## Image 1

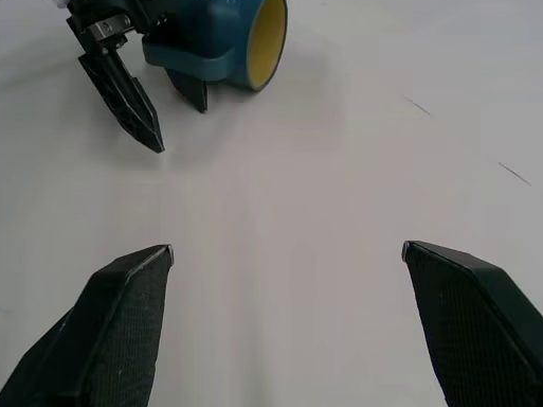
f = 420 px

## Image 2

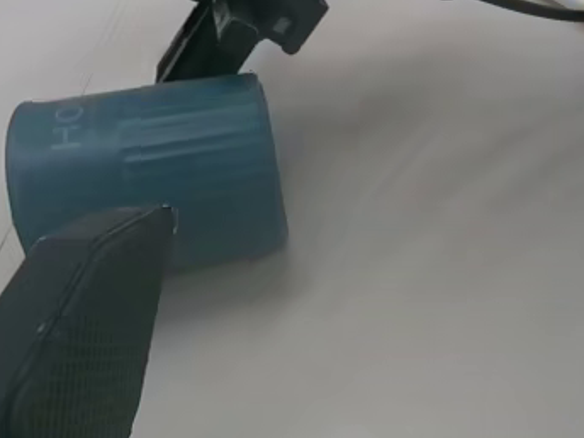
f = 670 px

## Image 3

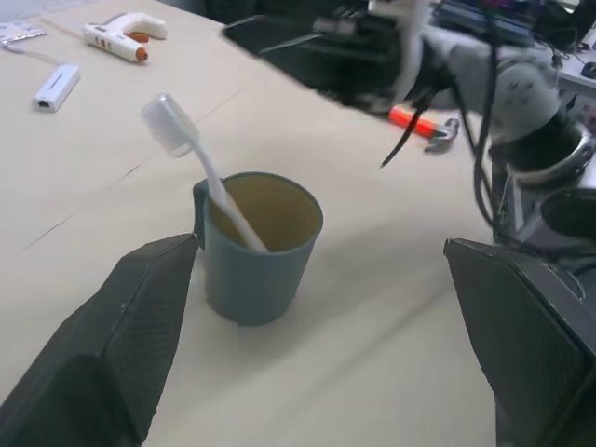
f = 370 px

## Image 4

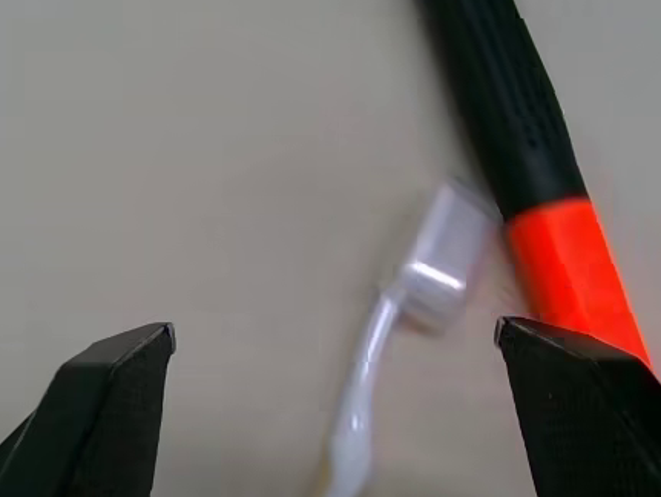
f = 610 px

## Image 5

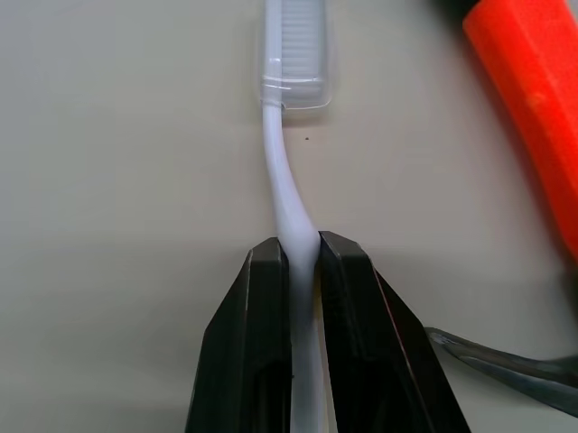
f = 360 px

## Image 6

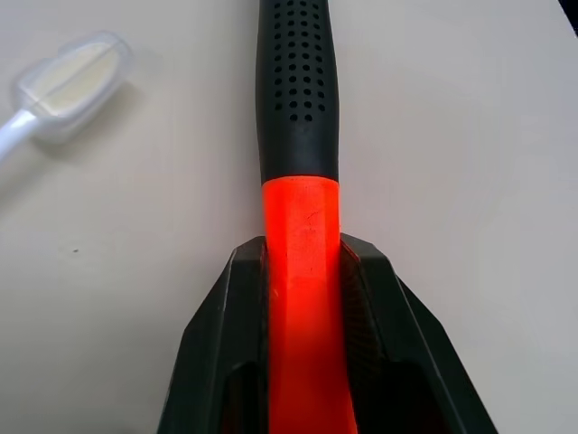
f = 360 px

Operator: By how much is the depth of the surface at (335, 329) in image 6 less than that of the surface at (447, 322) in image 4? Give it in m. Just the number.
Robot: 0.045
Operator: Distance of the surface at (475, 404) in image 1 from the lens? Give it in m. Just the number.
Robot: 0.068
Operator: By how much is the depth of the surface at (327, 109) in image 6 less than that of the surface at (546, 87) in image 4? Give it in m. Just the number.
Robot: 0.035
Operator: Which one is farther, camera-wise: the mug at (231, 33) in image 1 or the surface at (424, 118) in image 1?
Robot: surface at (424, 118) in image 1
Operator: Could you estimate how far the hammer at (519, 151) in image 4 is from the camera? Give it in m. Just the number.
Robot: 0.128
